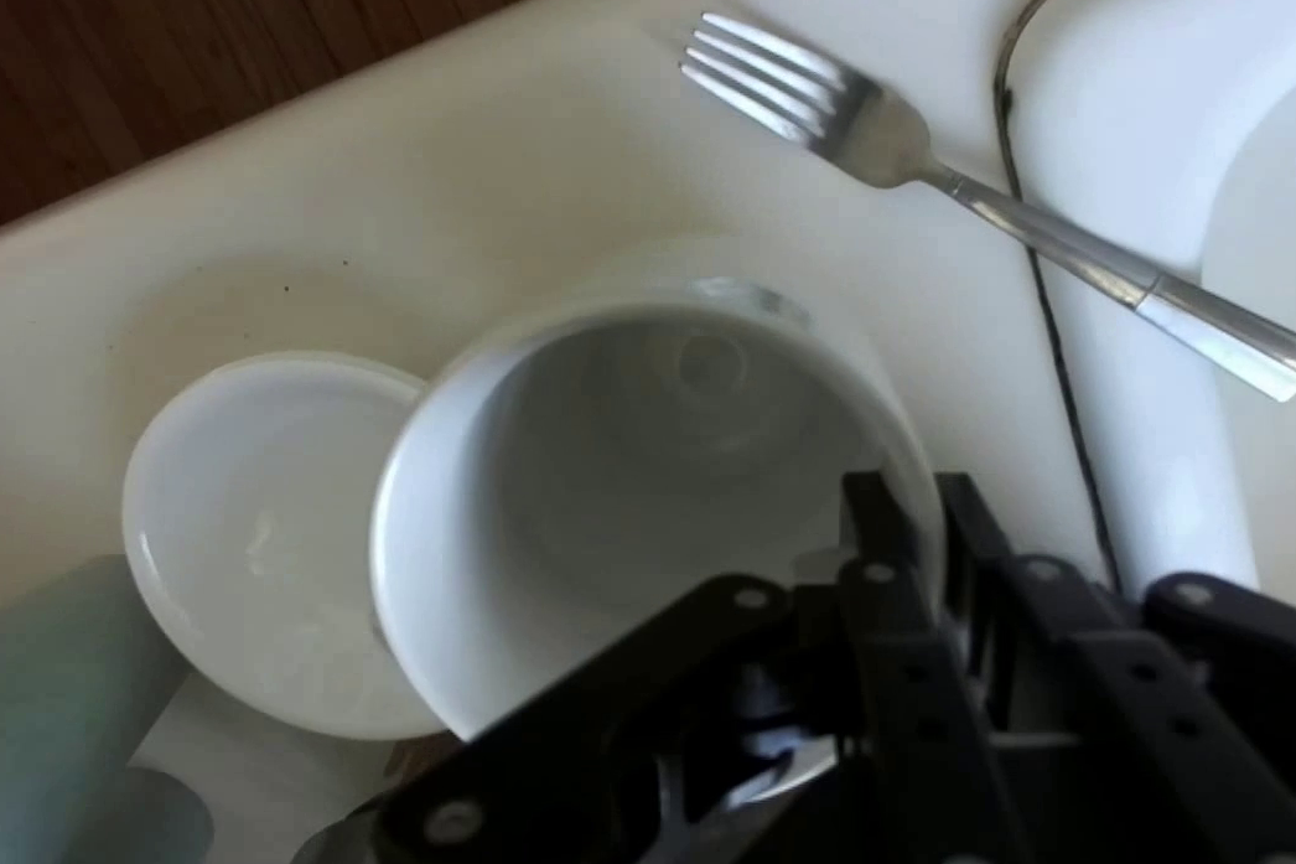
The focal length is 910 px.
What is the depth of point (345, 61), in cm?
110.5
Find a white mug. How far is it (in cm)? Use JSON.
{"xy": [637, 435], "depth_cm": 26.5}
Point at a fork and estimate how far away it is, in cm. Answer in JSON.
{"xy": [814, 101], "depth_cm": 26.1}
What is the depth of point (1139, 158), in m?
0.254
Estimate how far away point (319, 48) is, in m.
1.097
